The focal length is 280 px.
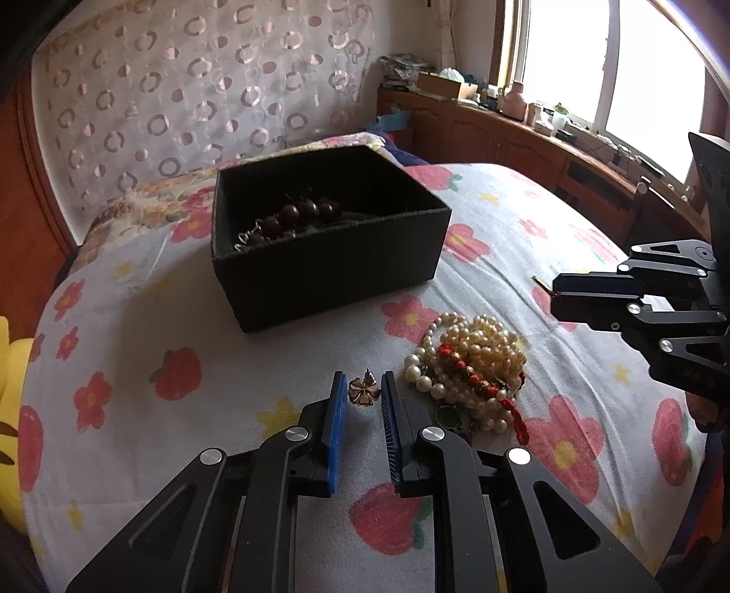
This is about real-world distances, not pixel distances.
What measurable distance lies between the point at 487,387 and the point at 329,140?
4.467 ft

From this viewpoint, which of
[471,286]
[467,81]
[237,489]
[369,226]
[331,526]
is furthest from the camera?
[467,81]

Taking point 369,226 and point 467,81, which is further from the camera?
point 467,81

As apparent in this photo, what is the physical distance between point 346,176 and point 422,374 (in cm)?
17.6

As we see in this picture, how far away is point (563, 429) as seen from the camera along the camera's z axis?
0.388 feet

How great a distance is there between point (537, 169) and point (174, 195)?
1578 mm

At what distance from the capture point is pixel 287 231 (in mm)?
170

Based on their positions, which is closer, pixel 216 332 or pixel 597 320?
pixel 597 320

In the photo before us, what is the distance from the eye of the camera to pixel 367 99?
167.7cm

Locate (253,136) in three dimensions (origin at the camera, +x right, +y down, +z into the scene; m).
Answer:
(-0.756, -1.181, 1.538)

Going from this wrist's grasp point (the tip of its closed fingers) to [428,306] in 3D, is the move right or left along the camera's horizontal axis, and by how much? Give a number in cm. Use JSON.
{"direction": "right", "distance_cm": 4.0}

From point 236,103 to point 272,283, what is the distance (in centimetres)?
192.4

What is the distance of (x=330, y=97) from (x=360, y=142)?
0.886 meters

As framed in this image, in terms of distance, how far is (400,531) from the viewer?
0.299ft

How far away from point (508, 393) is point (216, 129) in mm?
2022

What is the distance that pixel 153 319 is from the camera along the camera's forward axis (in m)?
0.157

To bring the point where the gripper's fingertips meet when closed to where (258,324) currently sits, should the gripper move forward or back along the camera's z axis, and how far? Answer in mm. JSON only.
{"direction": "forward", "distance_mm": 19}

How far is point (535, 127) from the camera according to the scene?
0.990 m

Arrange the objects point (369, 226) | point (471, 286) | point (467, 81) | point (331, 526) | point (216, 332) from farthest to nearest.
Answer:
point (467, 81)
point (471, 286)
point (216, 332)
point (369, 226)
point (331, 526)

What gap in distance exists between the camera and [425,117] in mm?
1462

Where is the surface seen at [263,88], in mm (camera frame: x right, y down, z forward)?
(-654, -1442, 1312)

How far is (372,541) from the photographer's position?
8.8 cm

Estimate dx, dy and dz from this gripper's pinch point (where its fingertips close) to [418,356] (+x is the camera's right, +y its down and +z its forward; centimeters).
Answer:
(2.8, -1.1, 1.2)

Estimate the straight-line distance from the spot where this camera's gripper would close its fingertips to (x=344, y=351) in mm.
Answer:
25

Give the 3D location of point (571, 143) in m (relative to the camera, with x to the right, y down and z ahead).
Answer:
(1.114, -0.898, 0.999)

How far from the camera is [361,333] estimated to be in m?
0.158

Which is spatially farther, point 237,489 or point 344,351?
point 344,351
